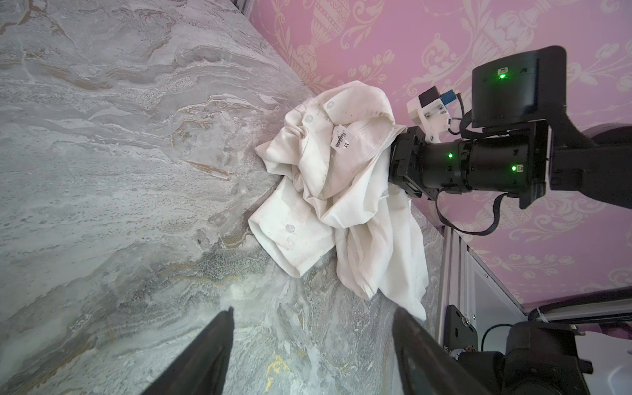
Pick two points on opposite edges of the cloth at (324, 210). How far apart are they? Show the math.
Actual size: about 21.6 cm
Edges: (249, 222), (408, 197)
Apparent size = sqrt((408 - 249)^2 + (222 - 197)^2) = 161 px
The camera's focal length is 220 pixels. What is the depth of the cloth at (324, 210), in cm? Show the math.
Depth = focal length * actual size / apparent size = 220 * 21.6 / 161 = 29.5 cm
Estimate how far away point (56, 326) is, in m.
0.155
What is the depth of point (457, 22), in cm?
38.8
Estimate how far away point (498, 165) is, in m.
0.220
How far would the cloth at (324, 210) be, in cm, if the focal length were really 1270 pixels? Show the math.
Depth = focal length * actual size / apparent size = 1270 * 21.6 / 161 = 170.4 cm
